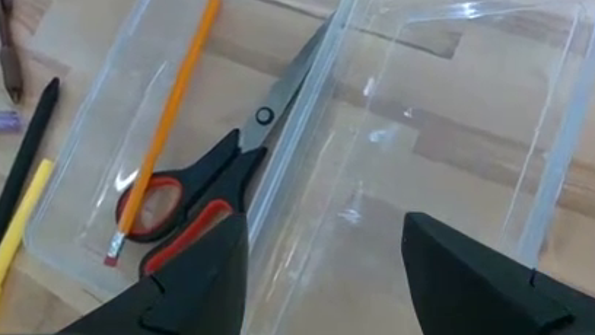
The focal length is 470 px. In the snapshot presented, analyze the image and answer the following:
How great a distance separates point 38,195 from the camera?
1.001 ft

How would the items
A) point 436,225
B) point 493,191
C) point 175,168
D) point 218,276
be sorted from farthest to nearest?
1. point 175,168
2. point 493,191
3. point 436,225
4. point 218,276

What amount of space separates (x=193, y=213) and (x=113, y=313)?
200mm

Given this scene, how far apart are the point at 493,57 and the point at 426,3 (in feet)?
0.165

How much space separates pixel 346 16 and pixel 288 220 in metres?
0.114

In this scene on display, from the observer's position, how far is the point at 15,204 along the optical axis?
310 millimetres

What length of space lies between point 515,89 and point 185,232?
0.192 meters

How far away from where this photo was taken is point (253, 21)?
30.0cm

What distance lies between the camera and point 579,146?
237 mm

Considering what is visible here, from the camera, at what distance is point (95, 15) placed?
1.093ft

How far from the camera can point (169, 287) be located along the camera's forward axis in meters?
0.070

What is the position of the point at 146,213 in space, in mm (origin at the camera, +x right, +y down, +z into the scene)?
(-86, 26, 268)

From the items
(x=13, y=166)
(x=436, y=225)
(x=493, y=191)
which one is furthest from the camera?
(x=13, y=166)

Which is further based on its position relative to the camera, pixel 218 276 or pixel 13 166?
pixel 13 166

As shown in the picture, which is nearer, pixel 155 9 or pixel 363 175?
pixel 363 175

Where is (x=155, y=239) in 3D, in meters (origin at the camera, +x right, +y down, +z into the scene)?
(-0.079, 0.040, 0.263)

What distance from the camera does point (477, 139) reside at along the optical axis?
250 millimetres

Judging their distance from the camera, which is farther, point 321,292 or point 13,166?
point 13,166

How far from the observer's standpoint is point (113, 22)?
1.076 feet

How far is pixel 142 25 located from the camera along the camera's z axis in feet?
1.051

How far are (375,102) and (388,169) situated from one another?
1.56 inches

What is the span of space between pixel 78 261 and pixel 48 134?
9.2cm

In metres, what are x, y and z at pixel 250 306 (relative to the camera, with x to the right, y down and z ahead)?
(-0.026, 0.075, 0.258)
